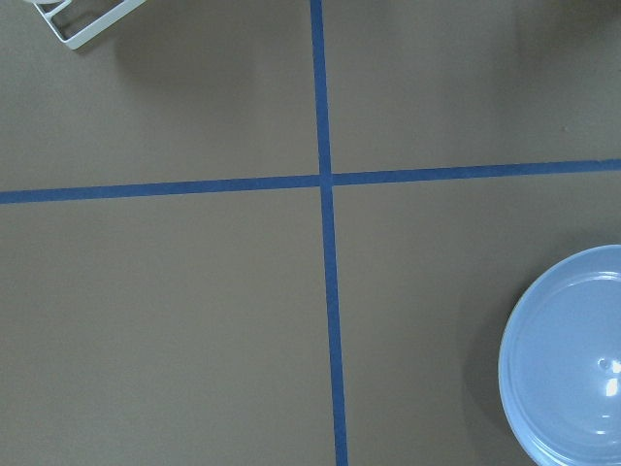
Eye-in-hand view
**Question:** What depth does the camera see the point at (213,53) at?
**Answer:** 37.2 cm.

**Question:** What depth does the camera see the point at (408,188) at?
**Answer:** 37.7 cm.

**Question:** What depth does the camera see the point at (302,158) at?
**Answer:** 37.4 cm.

**Question:** What depth does the camera see the point at (186,280) at?
**Answer:** 37.1 cm.

**Question:** What depth does the camera see the point at (434,350) at?
**Answer:** 37.7 cm.

